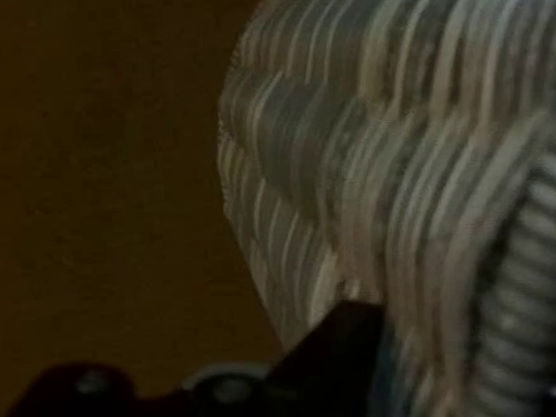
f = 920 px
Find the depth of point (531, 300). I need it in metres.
Somewhere near 0.113 metres.
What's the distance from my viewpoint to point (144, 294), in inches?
Estimated at 23.8 inches.
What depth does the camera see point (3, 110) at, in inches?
Close to 23.8 inches.
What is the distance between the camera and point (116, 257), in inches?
It's about 23.7 inches away.
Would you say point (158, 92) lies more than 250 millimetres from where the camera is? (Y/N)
Y.
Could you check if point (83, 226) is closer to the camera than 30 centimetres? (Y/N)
N.
